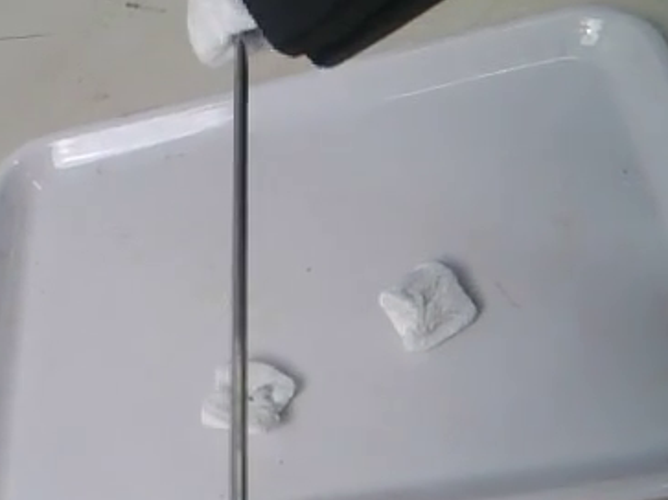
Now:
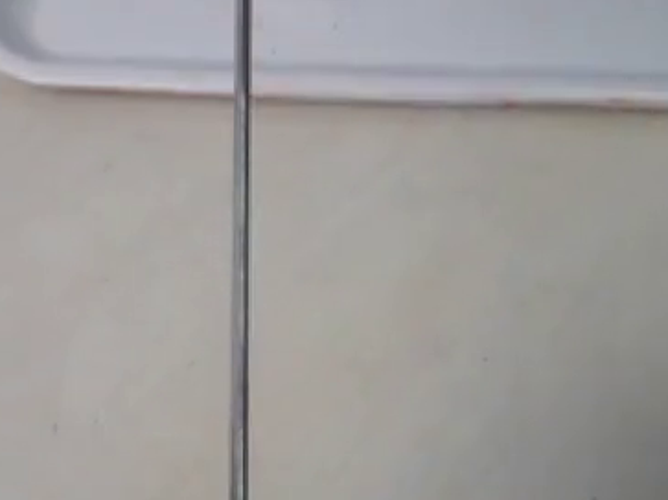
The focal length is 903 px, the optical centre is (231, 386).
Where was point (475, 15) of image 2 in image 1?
[411, 428]
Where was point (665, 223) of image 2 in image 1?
out of view
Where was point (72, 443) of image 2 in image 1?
out of view
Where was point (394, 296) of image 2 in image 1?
out of view
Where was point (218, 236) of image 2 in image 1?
out of view
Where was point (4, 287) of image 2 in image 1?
out of view
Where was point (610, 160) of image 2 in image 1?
out of view
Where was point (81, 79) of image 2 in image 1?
out of view
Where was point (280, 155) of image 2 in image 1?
out of view
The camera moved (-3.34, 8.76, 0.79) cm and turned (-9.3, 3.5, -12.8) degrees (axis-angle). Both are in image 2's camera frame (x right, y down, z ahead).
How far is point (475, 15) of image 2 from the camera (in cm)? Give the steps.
Same point in image 1: (411, 428)
Lens distortion: small
Without the rotation = (411, 428) rotated by (9.3, -3.5, 12.8) degrees = (358, 315)
Parallax in y = 315 − 15 = 300 px
Pixels from centre = 315 − 386 = -71 px
Depth = (focal length × move down − pixels from centre × move ahead) ÷ parallax = (903 × 8.76 − (-71) × 0.79) ÷ 300 = (7910.28 − (-56.09)) ÷ 300 = 7966.37 ÷ 300 = 26.6 cm
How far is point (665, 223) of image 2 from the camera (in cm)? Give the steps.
Same point in image 1: out of view, so can't triangulate
Depth by eye ≈ 24.0 cm
